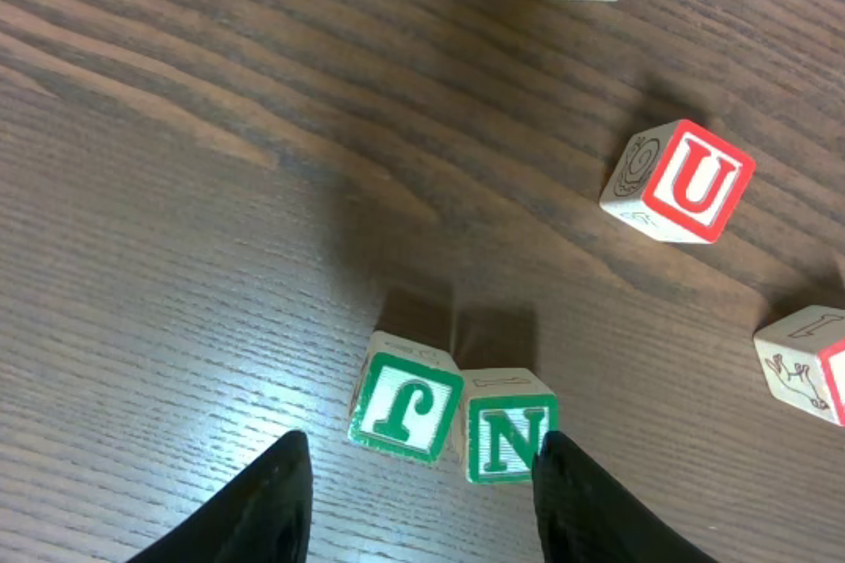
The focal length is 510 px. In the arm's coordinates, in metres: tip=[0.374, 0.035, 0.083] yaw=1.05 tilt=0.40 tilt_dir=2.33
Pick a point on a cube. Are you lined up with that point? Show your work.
Cube: pixel (406, 397)
Spot straight below the gripper: (390, 376)
Offset right in the image ≈ 0.005 m
Offset up in the image ≈ -0.006 m
Image right, in the arm's axes = (cos(yaw), sin(yaw)) = (cos(1.05), sin(1.05)) = (0.498, 0.867)
Image up, in the arm's axes = (-sin(yaw), cos(yaw)) = (-0.867, 0.498)
Move = offset right × image right + offset up × image up = 0.005 × (0.498, 0.867) + (-0.006) × (-0.867, 0.498) = (0.008, 0.001) m
Goal = tip + move = (0.374, 0.035) + (0.008, 0.001) = (0.382, 0.036) m
Length of the move = √(0.008² + 0.001²) = 0.008 m
Lined up (within 0.02 m)? 0.008 < 0.02, so yes
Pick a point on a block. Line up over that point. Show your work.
Block: pixel (672, 194)
Spot straight below the gripper: (390, 376)
Offset right in the image ≈ 0.089 m
Offset up in the image ≈ 0.057 m
Image right, in the arm's axes = (cos(yaw), sin(yaw)) = (cos(1.05), sin(1.05)) = (0.498, 0.867)
Image up, in the arm's axes = (-sin(yaw), cos(yaw)) = (-0.867, 0.498)
Move = offset right × image right + offset up × image up = 0.089 × (0.498, 0.867) + 0.057 × (-0.867, 0.498) = (-0.005, 0.106) m
Goal = tip + move = (0.374, 0.035) + (-0.005, 0.106) = (0.369, 0.141) m
Length of the move = √((-0.005)² + 0.106²) = 0.106 m
Lined up to begin with (within 0.02 m)? 0.106 ≥ 0.02, so no
